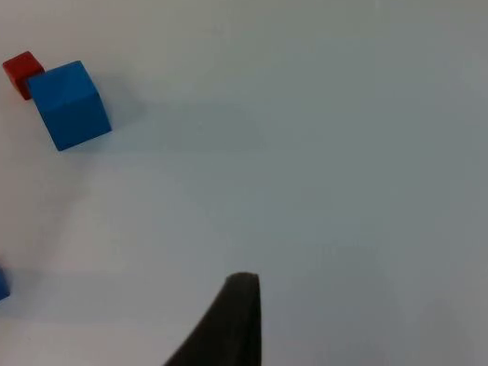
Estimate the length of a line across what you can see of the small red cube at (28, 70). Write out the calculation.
Physical size ~ 2.9 cm
Endpoints: (13, 83), (38, 63)
Size in the image = sqrt((38 - 13)**2 + (83 - 63)**2) = 32 px
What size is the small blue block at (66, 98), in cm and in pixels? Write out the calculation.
Physical size ~ 6.6 cm
Endpoints: (54, 68), (83, 140)
Size in the image = sqrt((83 - 54)**2 + (140 - 68)**2) = 78 px
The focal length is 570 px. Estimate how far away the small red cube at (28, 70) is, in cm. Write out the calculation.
Distance from the camera = focal length * physical size / size in the image = 570 * 2.9 / 32 = 51.7 cm
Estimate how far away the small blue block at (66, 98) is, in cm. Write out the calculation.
Distance from the camera = focal length * physical size / size in the image = 570 * 6.6 / 78 = 48.2 cm
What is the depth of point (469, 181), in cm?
48.3
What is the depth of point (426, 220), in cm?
45.7
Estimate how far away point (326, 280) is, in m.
0.423
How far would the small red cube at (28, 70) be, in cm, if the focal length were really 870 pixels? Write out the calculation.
Distance from the camera = focal length * physical size / size in the image = 870 * 2.9 / 32 = 78.8 cm
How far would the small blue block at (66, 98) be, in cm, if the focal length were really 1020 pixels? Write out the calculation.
Distance from the camera = focal length * physical size / size in the image = 1020 * 6.6 / 78 = 86.3 cm
